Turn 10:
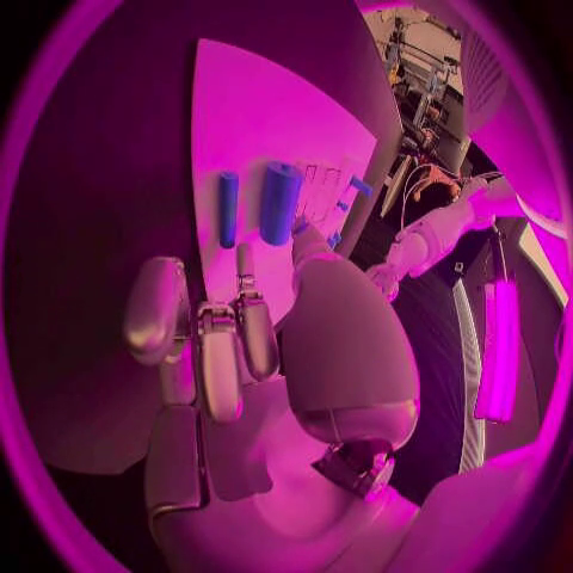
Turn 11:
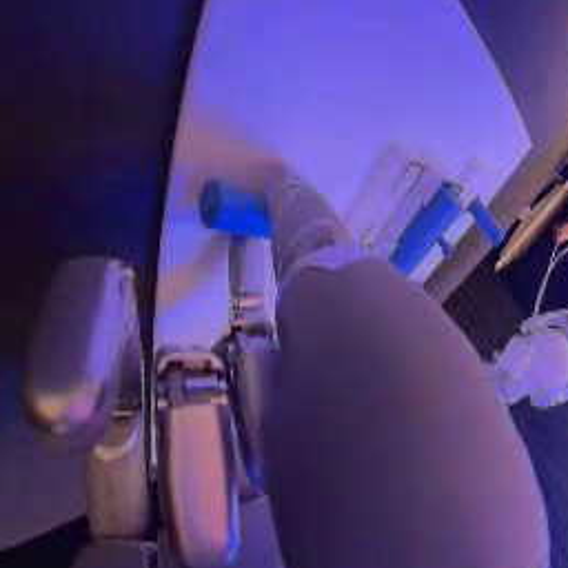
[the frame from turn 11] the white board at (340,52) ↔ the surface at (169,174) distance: 7 centimetres.
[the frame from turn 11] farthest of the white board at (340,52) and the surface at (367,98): The surface at (367,98).
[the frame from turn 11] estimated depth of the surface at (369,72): 11 centimetres.
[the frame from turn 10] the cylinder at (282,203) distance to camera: 13 centimetres.
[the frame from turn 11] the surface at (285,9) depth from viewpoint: 8 centimetres.
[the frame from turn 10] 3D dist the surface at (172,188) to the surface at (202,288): 9 centimetres.
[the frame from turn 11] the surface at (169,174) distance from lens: 10 centimetres.
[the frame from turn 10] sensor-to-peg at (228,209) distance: 11 centimetres.
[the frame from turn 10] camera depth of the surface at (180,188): 9 centimetres.
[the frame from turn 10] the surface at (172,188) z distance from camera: 8 centimetres.
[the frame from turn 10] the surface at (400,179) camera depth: 119 centimetres.
